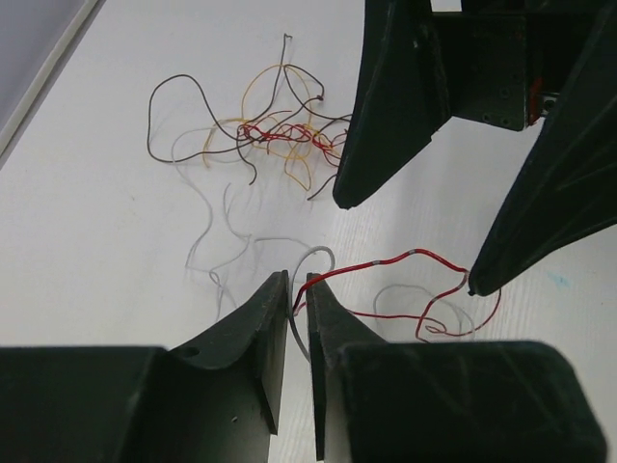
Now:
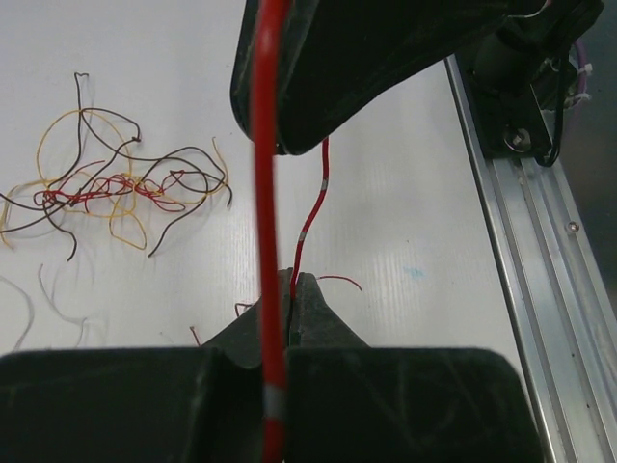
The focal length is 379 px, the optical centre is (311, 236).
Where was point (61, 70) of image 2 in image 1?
[272, 31]
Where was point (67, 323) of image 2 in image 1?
[233, 235]
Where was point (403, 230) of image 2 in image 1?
hidden
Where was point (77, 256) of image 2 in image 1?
[255, 183]
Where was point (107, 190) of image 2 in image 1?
[289, 135]
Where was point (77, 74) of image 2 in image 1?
[285, 35]
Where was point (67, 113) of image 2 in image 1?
[272, 66]
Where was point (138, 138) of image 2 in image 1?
[321, 97]
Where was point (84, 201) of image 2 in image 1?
[269, 140]
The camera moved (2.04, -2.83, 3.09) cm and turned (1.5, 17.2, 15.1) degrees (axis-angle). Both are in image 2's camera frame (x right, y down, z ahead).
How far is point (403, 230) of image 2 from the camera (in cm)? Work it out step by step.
Same point in image 1: hidden, so can't triangulate
Depth ≈ 34.6 cm
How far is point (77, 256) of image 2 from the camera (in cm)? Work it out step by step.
Same point in image 1: (255, 183)
Lens distortion: small
Without the rotation = (255, 183) rotated by (-1.5, -17.2, -15.1) degrees = (119, 222)
Parallax in x = 119 - 77 = 42 px
Pixels from centre = 119 - 311 = -192 px
Depth = (focal length * move right - pixels from centre * move ahead) / parallax = (379 * 2.04 - (-192) * 3.09) / 42 = (773.16 - (-593.28)) / 42 = 1366.44 / 42 = 32.5 cm
